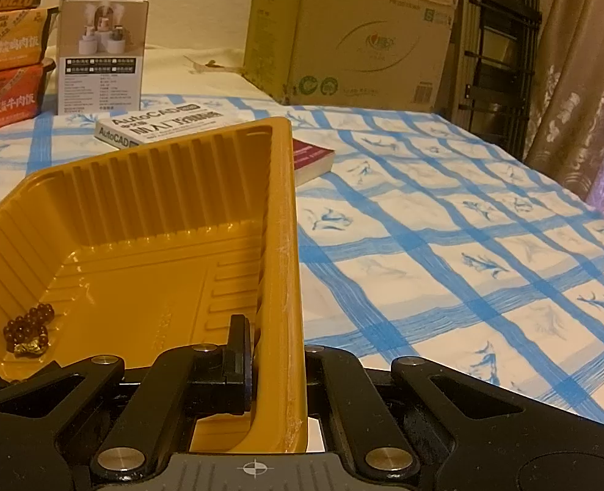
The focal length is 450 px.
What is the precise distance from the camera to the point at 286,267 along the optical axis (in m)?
0.143

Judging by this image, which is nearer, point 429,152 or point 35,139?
point 35,139

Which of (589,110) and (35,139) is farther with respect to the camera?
(589,110)

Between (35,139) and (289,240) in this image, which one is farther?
(35,139)

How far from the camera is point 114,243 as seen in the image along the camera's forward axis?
12.71 inches

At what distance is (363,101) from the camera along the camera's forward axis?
0.925 meters

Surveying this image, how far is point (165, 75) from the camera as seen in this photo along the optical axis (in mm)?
911

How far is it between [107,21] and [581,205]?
2.722 ft

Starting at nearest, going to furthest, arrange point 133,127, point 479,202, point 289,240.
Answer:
point 289,240 → point 133,127 → point 479,202

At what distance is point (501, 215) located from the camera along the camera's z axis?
0.569m

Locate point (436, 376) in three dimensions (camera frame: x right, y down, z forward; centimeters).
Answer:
(2.5, 2.4, 8.0)

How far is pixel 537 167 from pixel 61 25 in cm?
169.8

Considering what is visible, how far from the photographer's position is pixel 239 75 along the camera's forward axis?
3.388 ft

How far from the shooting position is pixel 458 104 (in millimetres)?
1422

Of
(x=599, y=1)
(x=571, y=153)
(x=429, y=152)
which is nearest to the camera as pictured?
(x=429, y=152)

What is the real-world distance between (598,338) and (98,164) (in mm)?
458

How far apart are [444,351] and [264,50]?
0.788 meters

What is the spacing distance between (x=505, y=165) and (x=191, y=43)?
889 mm

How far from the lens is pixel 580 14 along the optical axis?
4.270ft

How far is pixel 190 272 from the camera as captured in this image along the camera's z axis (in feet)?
0.883

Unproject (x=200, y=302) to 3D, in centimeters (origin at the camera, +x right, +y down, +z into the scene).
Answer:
(-5.4, 3.1, 24.0)

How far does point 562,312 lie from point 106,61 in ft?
2.169

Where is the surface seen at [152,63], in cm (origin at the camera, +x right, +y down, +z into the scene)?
(-35.3, -43.4, 99.0)
